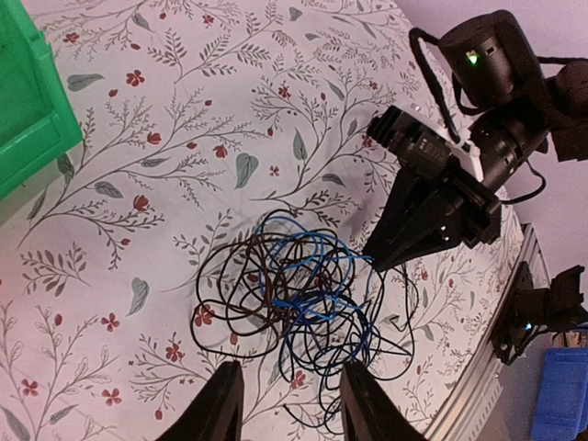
[INFO] point column 34, row 184 z distance from camera: 17.3 centimetres.
[INFO] closer to camera (point column 229, row 108 vs point column 166, row 301): Point column 166, row 301.
[INFO] depth to point column 285, row 192: 26.9 centimetres.
